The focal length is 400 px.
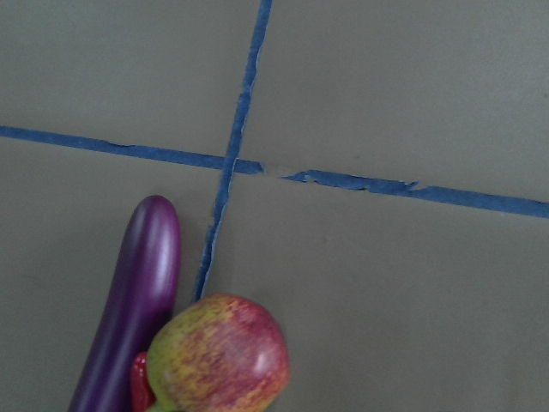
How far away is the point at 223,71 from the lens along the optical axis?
12.42 inches

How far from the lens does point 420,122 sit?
0.887ft

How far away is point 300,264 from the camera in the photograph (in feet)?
0.88

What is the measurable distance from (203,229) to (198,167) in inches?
1.90

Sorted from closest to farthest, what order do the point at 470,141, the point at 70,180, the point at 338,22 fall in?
the point at 470,141 < the point at 338,22 < the point at 70,180

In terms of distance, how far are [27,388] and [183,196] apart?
0.601 ft

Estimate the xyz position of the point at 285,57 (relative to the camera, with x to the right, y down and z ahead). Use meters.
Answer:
(0.007, -0.114, 0.306)

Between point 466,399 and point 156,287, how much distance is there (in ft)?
0.65

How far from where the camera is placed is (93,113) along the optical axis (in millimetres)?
336

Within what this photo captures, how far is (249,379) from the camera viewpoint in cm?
19.4

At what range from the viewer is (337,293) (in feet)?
0.85

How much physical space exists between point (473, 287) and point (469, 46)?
164 mm

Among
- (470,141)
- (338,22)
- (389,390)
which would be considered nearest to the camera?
(389,390)

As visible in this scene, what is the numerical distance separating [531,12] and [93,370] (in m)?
0.38

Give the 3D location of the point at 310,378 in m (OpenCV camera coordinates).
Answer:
(0.022, 0.109, 0.250)

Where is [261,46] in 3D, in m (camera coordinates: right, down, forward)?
(-0.011, -0.124, 0.313)

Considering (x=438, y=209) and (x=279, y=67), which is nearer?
(x=438, y=209)

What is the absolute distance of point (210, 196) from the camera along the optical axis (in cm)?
29.4

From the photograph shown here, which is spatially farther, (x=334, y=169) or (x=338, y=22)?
(x=338, y=22)

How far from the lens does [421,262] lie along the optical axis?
25.1cm

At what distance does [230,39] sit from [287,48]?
5.0 centimetres

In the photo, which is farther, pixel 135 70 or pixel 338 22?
pixel 135 70

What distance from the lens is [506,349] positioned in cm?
23.0
